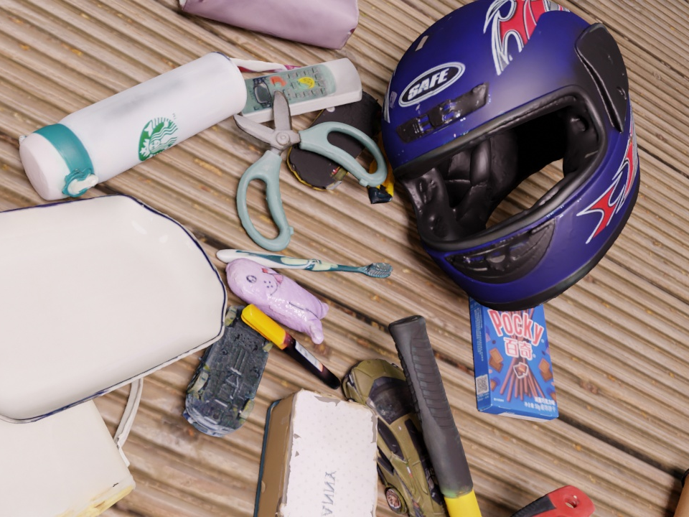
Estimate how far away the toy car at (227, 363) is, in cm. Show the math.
Edge pixels: (242, 307), (188, 423)
Real size across the view ≈ 10.9 cm
Apparent size = √((242 − 188)² + (423 − 307)²) = 128 px
Focal length ≈ 660 px
Distance from the camera = focal length × real size / apparent size = 660 × 10.9 / 128 = 56.2 cm
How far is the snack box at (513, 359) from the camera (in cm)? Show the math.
Edge pixels: (469, 298), (556, 417)
Real size across the view ≈ 16.0 cm
Apparent size = √((556 − 469)² + (417 − 298)²) = 147 px
Distance from the camera = focal length × real size / apparent size = 660 × 16.0 / 147 = 71.8 cm
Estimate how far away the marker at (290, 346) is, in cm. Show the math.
Edge pixels: (242, 309), (340, 384)
Real size across the view ≈ 11.0 cm
Apparent size = √((340 − 242)² + (384 − 309)²) = 123 px
Distance from the camera = focal length × real size / apparent size = 660 × 11.0 / 123 = 59.0 cm
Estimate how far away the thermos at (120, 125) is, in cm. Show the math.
Edge pixels: (26, 176), (242, 76)
Real size across the view ≈ 22.2 cm
Apparent size = √((242 − 26)² + (176 − 76)²) = 238 px
Distance from the camera = focal length × real size / apparent size = 660 × 22.2 / 238 = 61.6 cm
